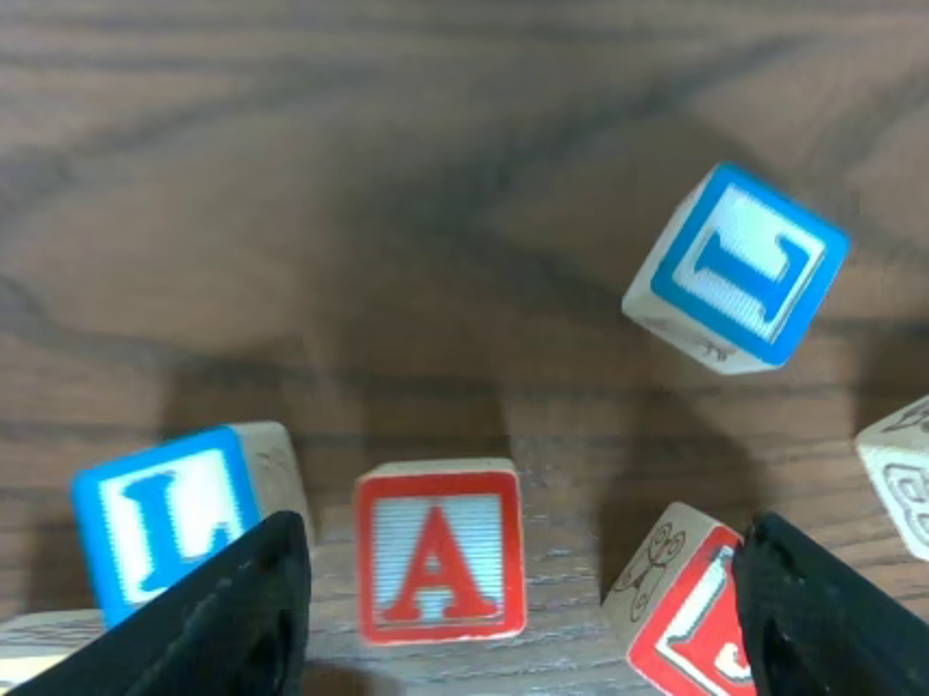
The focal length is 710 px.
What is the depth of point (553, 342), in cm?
16.1
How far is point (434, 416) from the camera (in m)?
0.158
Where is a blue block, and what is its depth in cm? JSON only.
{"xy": [166, 503], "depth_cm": 12.4}
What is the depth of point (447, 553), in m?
0.124
